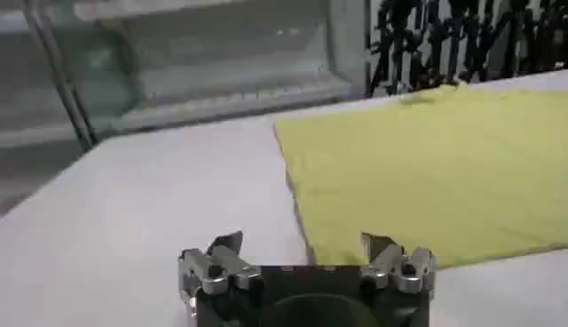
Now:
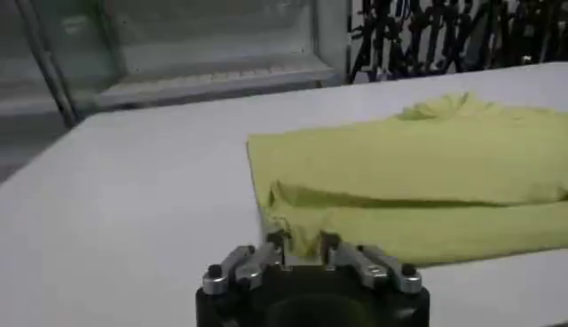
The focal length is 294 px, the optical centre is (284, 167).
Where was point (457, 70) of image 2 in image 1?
[481, 80]
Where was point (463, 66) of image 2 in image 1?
[488, 75]
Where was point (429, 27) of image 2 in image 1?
[450, 38]
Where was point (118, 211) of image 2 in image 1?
[132, 242]
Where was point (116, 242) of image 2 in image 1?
[129, 280]
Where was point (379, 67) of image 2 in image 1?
[399, 81]
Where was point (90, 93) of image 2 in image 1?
[108, 119]
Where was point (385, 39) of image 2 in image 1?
[405, 52]
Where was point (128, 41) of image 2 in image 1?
[145, 68]
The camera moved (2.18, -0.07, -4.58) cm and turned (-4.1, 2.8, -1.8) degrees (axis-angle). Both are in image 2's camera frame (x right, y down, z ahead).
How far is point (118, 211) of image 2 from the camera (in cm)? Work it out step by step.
In image 1: (132, 242)
Lens distortion: small
Corrected for the turn = (132, 242) rotated by (4.1, -2.8, 1.8) degrees = (114, 217)
Shift in y = 217 - 211 = 6 px, too small to triangulate
Depth by eye ≈ 34.3 cm
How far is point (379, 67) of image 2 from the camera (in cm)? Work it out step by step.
In image 1: (399, 81)
Lens distortion: small
Corrected for the turn = (399, 81) rotated by (4.1, -2.8, 1.8) degrees = (388, 63)
Shift in x = 388 - 379 = 9 px, too small to triangulate
Depth by eye ≈ 124.7 cm
